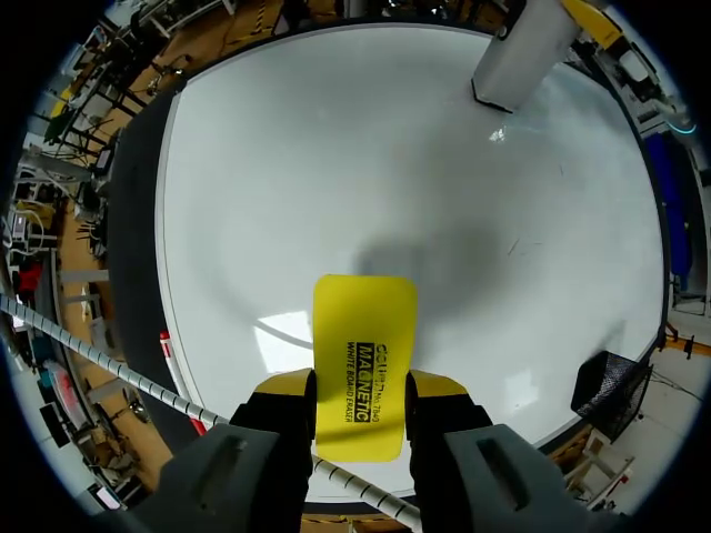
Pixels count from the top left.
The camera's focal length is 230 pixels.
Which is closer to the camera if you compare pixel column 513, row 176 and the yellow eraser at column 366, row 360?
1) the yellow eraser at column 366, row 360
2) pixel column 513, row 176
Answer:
1)
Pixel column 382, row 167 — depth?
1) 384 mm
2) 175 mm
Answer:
2)
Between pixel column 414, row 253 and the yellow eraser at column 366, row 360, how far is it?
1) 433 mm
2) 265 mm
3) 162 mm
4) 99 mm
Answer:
4)
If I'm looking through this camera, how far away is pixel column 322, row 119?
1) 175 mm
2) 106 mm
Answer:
1)
